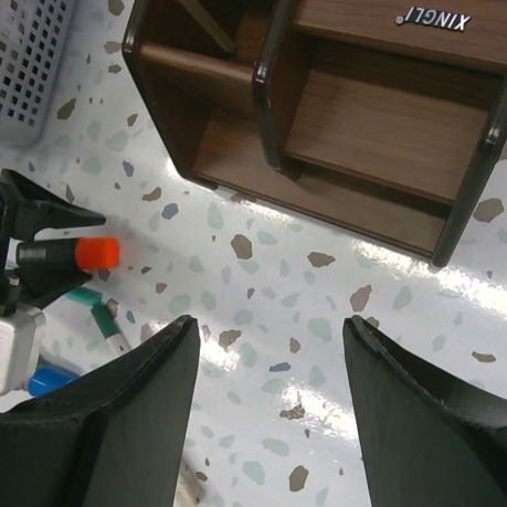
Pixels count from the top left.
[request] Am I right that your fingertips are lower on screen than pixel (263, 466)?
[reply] nope
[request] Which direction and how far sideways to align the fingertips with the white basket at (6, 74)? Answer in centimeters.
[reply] left by 20.6 cm
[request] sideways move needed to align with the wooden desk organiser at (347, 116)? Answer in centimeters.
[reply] right by 3.9 cm
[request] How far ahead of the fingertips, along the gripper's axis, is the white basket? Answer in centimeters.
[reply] roughly 24.7 cm
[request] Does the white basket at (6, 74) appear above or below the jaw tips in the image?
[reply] above
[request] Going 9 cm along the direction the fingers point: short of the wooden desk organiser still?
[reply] yep
